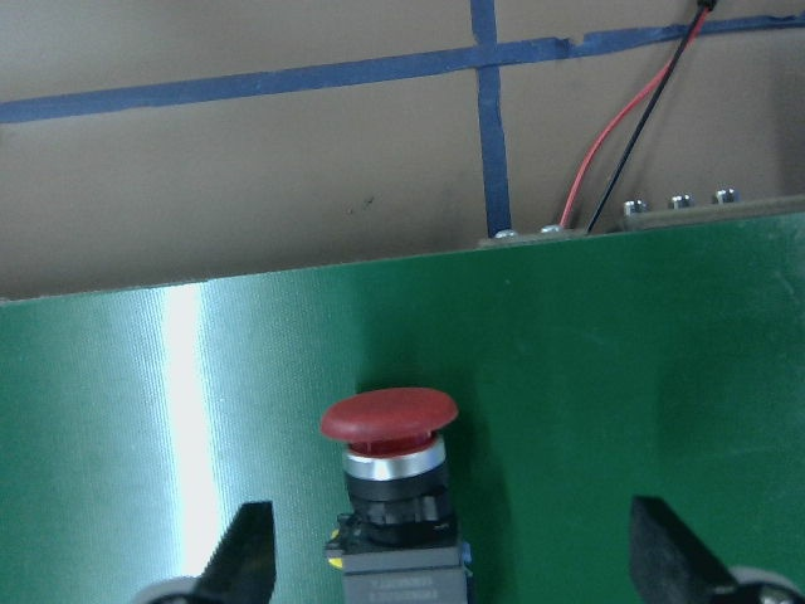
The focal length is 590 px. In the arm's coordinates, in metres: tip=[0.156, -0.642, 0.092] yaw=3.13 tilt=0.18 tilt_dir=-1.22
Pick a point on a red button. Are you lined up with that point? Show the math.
Red button: at (393, 420)
Spot straight below the gripper: (448, 500)
Offset right in the image ≈ -0.015 m
Offset up in the image ≈ 0.024 m
Image right, in the arm's axes = (cos(yaw), sin(yaw)) = (cos(3.13), sin(3.13)) = (-1.000, 0.012)
Image up, in the arm's axes = (-sin(yaw), cos(yaw)) = (-0.012, -1.000)
Move = offset right × image right + offset up × image up = -0.015 × (-1.000, 0.012) + 0.024 × (-0.012, -1.000) = (0.015, -0.024) m
Goal = tip + move = (0.156, -0.642) + (0.015, -0.024) = (0.171, -0.666) m
Length of the move = √(0.015² + (-0.024)²) = 0.028 m
Lined up (within 0.02 m)? 0.028 ≥ 0.02, so no
